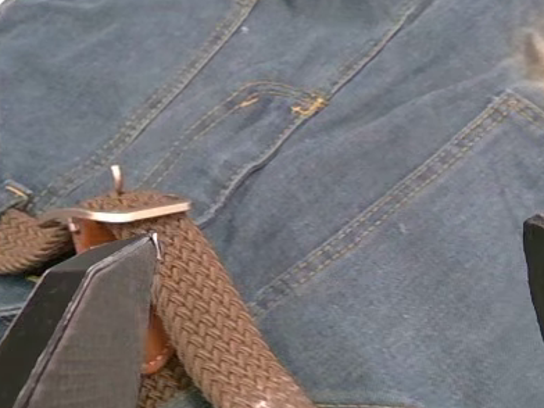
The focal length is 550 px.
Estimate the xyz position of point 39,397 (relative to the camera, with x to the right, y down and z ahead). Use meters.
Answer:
(-0.026, 0.022, 0.063)

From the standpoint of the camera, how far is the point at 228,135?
28.1 centimetres

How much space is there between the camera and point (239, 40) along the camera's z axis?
1.092 feet

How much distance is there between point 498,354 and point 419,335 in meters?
0.030

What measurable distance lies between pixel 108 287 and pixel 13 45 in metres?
0.319

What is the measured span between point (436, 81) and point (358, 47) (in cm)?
5.3

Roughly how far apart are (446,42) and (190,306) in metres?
0.205

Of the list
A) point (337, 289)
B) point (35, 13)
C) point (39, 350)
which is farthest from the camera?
point (35, 13)

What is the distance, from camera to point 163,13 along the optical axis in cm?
36.0

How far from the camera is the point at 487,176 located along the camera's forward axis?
0.249 m

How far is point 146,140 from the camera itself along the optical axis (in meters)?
0.288

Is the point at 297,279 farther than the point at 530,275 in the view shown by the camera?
Yes

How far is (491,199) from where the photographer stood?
242 millimetres

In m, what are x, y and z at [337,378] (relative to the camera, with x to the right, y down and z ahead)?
(0.024, 0.064, 0.198)

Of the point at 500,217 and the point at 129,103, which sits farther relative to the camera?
the point at 129,103

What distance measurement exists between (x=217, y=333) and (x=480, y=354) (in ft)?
0.330

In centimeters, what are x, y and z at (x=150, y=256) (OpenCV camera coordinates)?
(-2.3, 1.0, 10.5)

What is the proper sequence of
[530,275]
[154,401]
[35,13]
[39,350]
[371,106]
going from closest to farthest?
[39,350]
[530,275]
[154,401]
[371,106]
[35,13]

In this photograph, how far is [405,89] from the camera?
0.282 m

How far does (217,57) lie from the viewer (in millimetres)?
325

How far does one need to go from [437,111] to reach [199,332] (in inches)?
6.62

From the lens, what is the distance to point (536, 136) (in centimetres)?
25.8

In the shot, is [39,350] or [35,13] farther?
[35,13]
